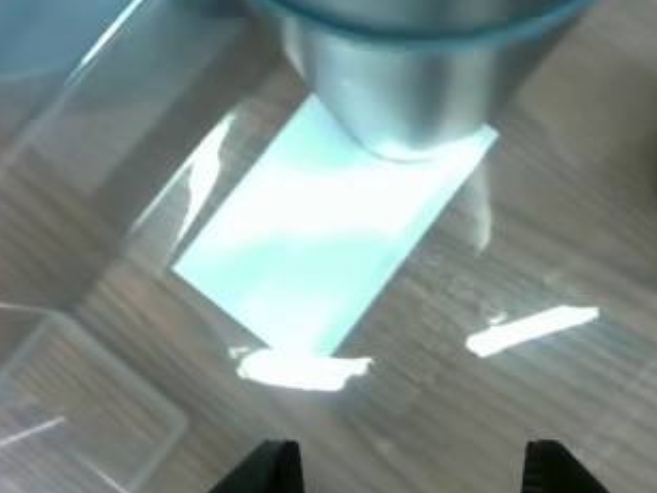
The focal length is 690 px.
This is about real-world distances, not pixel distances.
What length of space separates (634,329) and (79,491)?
0.229 metres

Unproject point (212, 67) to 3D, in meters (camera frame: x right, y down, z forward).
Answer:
(-0.047, -0.075, 0.293)

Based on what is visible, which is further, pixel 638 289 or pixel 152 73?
pixel 152 73

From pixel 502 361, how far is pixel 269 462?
0.660 feet

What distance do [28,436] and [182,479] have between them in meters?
0.064

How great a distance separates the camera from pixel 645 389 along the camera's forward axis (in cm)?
26.6

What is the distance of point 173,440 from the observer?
282 millimetres

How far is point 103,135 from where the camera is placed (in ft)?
0.971

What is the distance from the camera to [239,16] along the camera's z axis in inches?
11.57

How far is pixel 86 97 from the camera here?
0.298 metres

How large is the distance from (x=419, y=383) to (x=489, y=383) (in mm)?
28

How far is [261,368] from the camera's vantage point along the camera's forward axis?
0.918ft

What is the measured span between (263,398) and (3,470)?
108mm

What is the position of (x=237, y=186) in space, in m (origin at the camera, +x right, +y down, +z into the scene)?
(-0.036, -0.024, 0.285)

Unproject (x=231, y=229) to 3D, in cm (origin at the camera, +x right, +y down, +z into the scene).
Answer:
(-3.8, -0.7, 28.4)

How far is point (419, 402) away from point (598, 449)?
74 millimetres

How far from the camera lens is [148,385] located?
0.284 metres

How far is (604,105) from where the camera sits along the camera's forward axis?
0.274 meters

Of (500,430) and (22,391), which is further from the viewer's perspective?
(22,391)

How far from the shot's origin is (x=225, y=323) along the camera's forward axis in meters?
0.282

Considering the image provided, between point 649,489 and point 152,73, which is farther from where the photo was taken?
point 152,73
